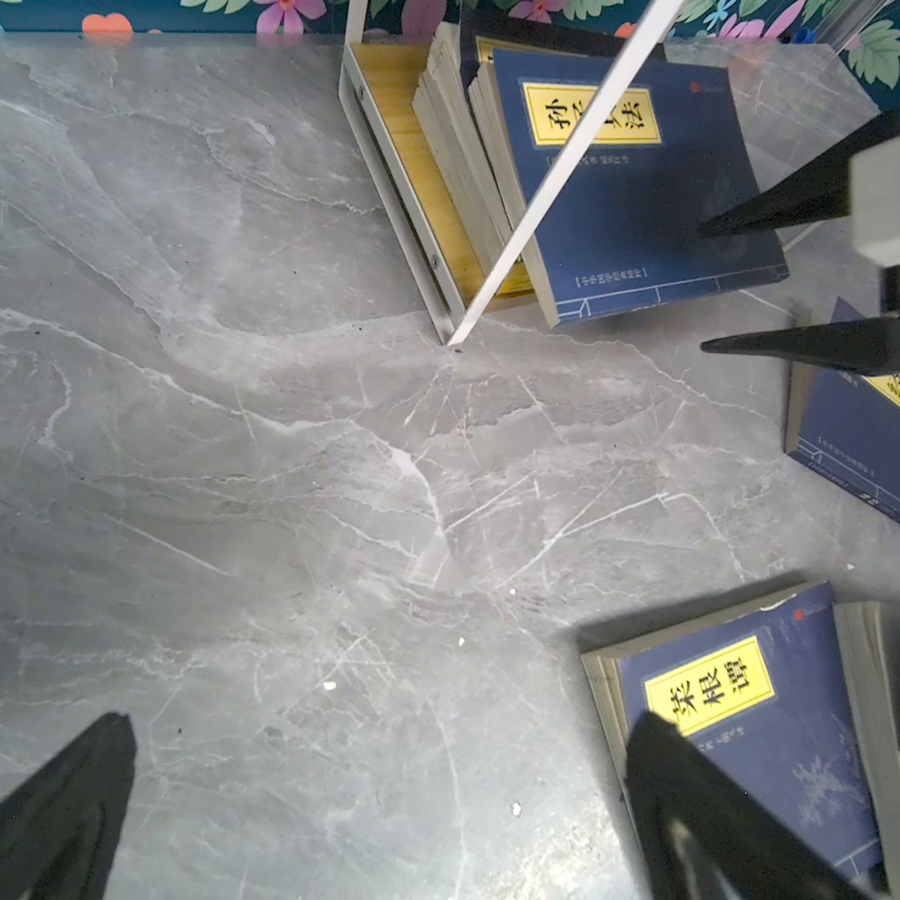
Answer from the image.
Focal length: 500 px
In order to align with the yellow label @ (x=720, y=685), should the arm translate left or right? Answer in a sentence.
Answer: In the photo, the yellow label @ (x=720, y=685) is found to the right of the gripper.
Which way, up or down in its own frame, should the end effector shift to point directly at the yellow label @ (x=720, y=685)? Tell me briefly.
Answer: You'd move down.
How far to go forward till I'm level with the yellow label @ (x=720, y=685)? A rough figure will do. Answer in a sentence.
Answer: Measured along the approach axis, the fingertips are short of the yellow label @ (x=720, y=685) by 13 centimetres.
